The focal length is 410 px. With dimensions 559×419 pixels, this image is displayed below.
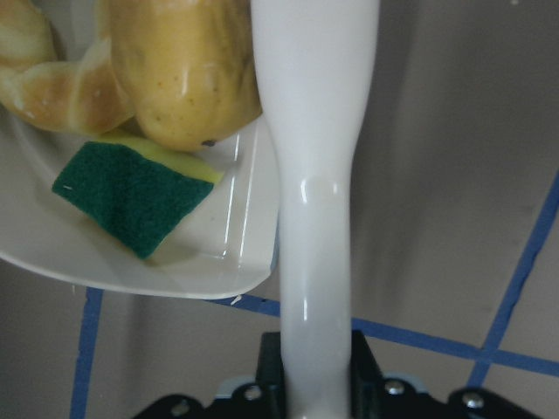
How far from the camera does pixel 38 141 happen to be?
0.213m

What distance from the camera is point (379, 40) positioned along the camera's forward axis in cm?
20.3

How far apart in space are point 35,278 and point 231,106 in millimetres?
166

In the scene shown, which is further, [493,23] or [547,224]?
[547,224]

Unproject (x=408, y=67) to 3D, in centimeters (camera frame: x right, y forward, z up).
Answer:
(6.5, 20.5, 7.3)

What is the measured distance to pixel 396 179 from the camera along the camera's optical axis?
0.220 meters

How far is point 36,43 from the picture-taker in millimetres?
186

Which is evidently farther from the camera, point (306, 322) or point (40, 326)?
point (40, 326)

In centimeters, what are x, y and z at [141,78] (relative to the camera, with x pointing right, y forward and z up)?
(-5.5, 16.0, 5.2)

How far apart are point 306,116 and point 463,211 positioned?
139mm

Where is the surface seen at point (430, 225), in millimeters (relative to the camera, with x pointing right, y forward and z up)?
(83, 226, -8)

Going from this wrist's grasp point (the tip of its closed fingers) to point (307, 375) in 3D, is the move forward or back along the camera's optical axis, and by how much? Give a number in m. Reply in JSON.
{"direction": "back", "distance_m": 0.032}

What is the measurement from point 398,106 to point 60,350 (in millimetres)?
245

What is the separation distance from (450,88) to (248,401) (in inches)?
7.01

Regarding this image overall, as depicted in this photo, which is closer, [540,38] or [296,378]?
[296,378]

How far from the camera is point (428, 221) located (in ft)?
0.741

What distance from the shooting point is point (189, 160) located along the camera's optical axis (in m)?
0.207

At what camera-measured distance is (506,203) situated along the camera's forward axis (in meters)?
0.222

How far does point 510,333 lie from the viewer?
0.243m

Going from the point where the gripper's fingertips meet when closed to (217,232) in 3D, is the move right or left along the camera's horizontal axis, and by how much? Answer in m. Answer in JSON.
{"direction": "left", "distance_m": 0.048}

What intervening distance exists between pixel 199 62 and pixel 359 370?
0.122 meters

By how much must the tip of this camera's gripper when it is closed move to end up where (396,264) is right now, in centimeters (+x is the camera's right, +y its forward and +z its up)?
(5.4, 7.2, 2.7)

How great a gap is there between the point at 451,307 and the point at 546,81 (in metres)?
0.132

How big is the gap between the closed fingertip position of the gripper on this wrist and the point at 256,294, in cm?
8.3

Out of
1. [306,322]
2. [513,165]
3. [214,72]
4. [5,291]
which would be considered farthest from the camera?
[5,291]

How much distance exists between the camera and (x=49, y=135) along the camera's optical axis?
21.2 cm

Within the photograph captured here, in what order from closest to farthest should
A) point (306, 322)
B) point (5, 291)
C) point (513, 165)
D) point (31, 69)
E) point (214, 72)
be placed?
point (306, 322) < point (214, 72) < point (31, 69) < point (513, 165) < point (5, 291)
